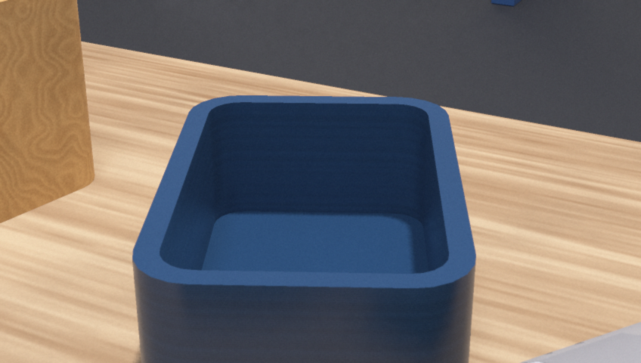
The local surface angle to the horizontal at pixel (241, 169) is 90 deg.
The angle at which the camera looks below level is 25 deg.
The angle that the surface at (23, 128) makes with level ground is 90 deg.
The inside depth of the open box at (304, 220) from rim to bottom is 33 mm.
